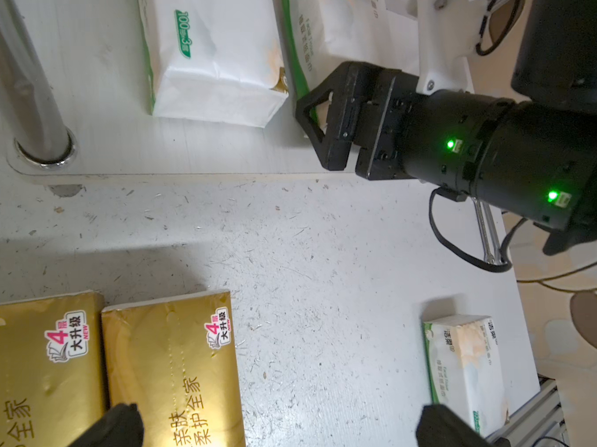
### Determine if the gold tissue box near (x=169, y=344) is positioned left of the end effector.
yes

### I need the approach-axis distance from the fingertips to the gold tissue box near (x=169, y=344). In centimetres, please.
8.2 cm

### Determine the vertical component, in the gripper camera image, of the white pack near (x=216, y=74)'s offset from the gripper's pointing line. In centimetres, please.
9.8 cm up

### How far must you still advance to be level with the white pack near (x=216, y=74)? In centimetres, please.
14.6 cm

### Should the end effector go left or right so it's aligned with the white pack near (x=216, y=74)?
left

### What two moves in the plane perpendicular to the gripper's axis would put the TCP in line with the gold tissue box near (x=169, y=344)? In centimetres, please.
7.2 cm left, 4.7 cm down

